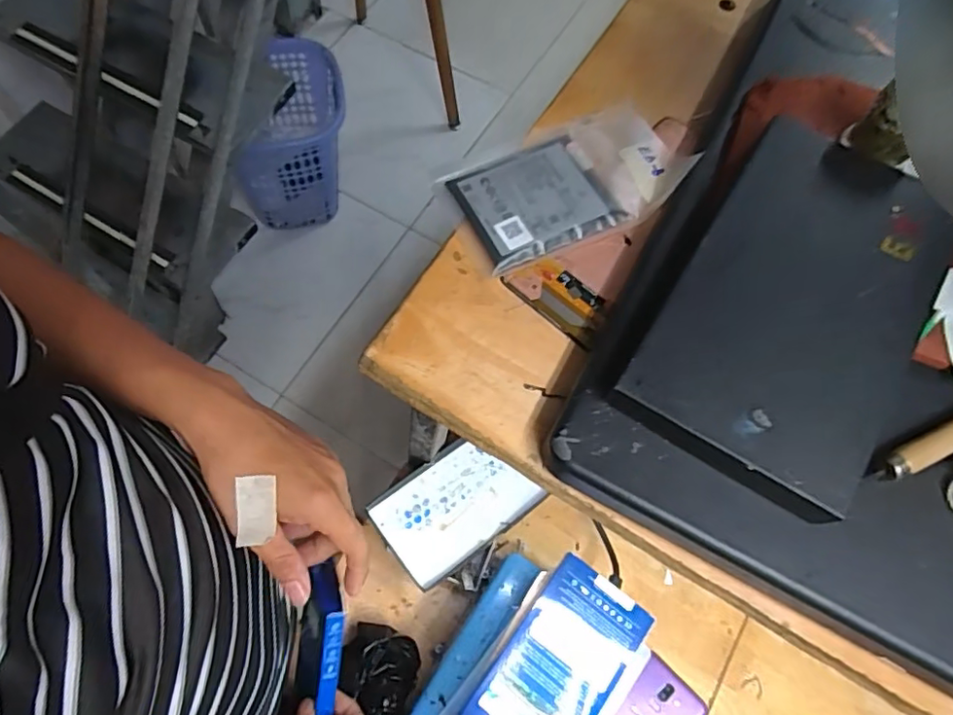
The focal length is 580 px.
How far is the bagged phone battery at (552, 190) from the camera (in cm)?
32.6
